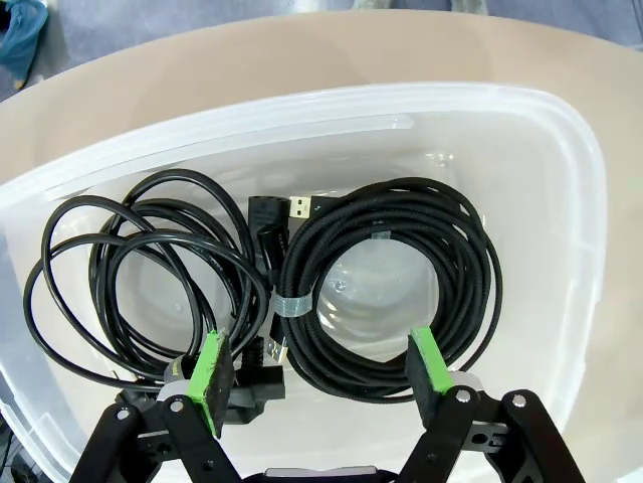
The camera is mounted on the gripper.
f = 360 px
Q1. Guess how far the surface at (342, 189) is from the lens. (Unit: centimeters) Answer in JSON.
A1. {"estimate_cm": 21.2}

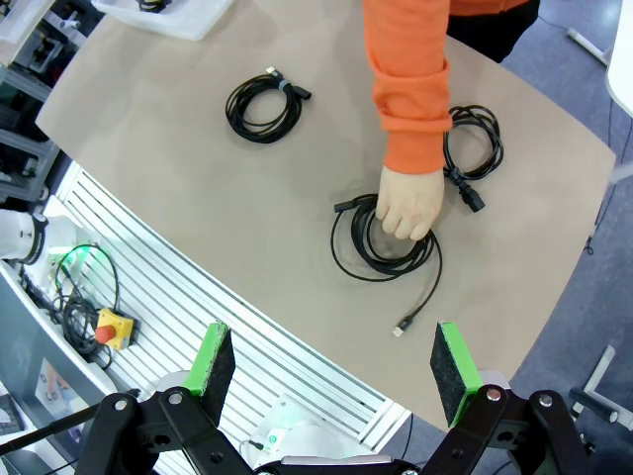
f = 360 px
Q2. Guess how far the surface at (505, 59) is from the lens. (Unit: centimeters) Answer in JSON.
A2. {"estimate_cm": 138.4}

